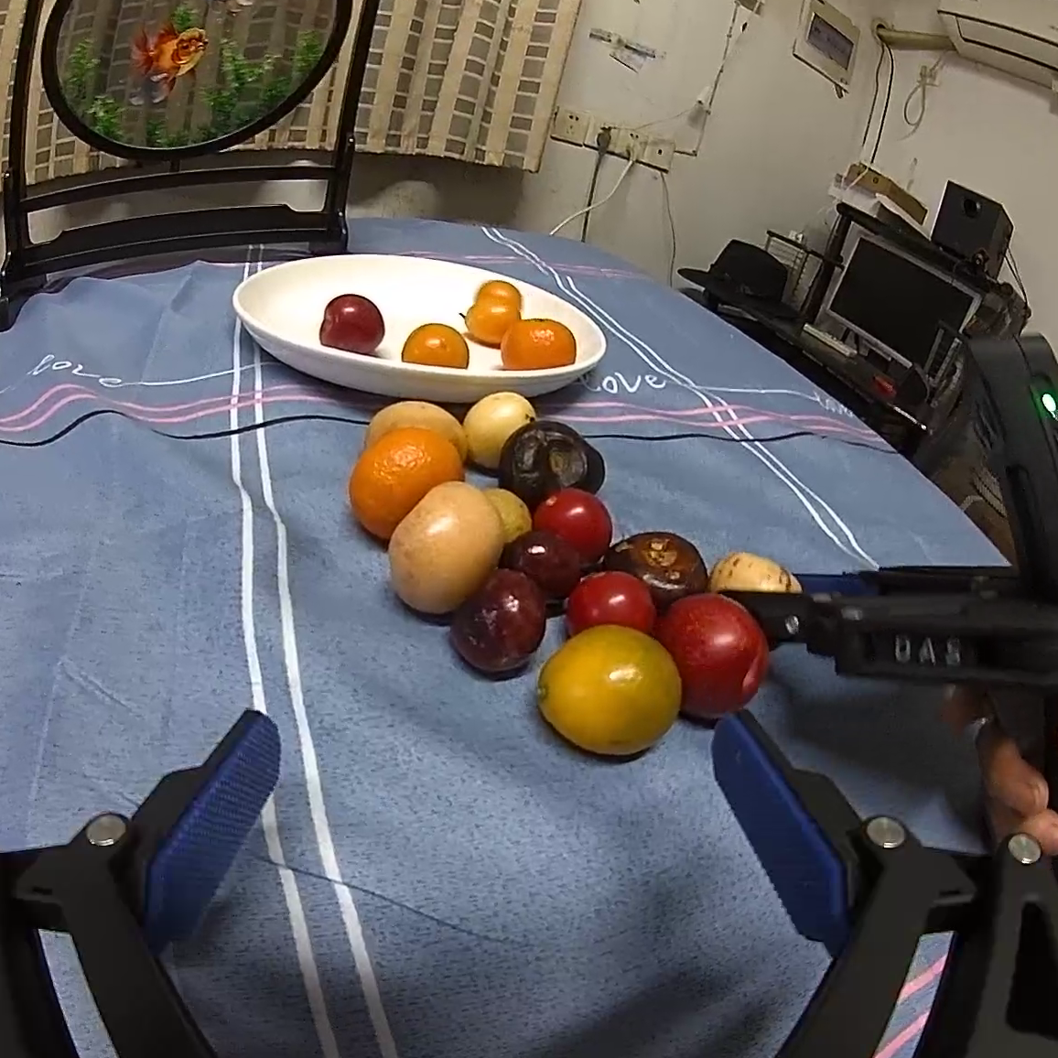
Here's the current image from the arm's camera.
[INFO] the yellow fruit located at (613, 687) grasp width: 38 millimeters.
[INFO] measured distance the black stand located at (207, 229) to the yellow fruit located at (613, 687): 558 millimeters.
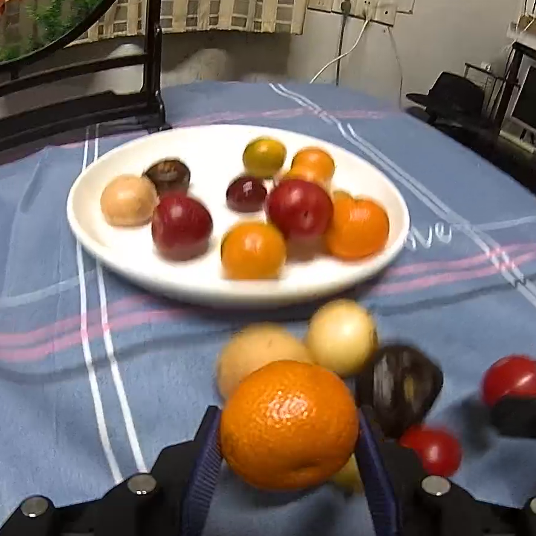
[INFO] the orange located at (288, 422) grasp width: 42 millimeters.
[INFO] measured distance the white plate located at (212, 152) to the orange located at (288, 422): 307 millimeters.
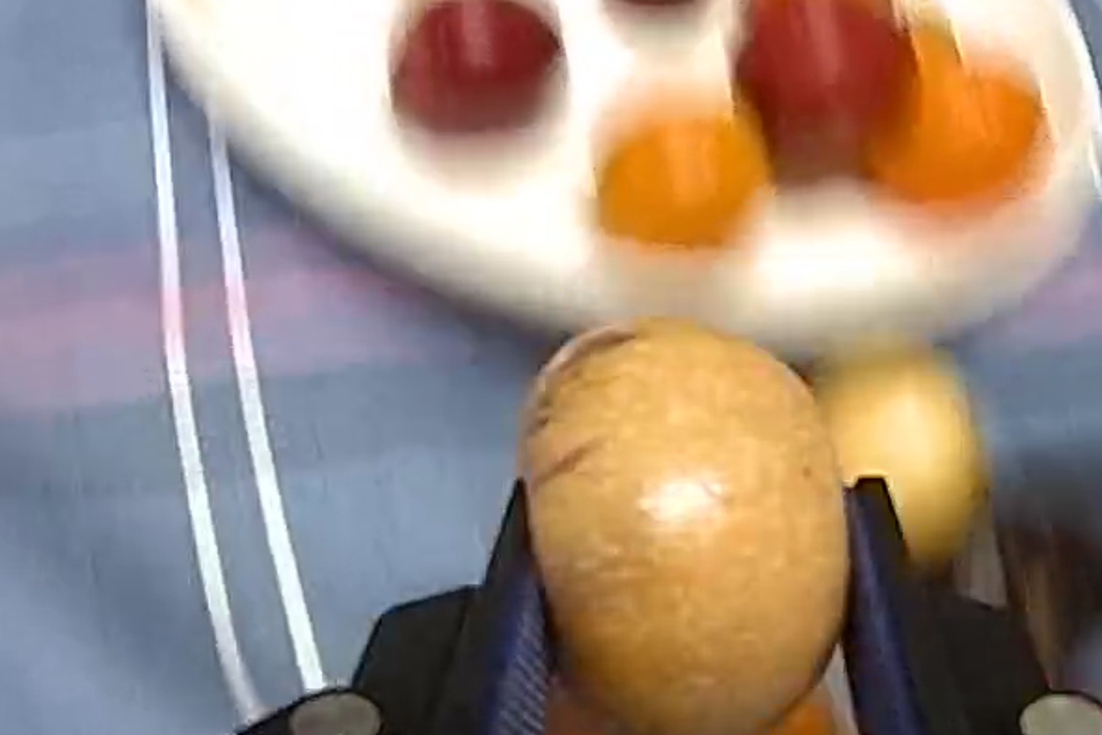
[INFO] measured distance the tan round fruit located at (689, 527) to the dark fruit located at (483, 56): 148 millimeters.
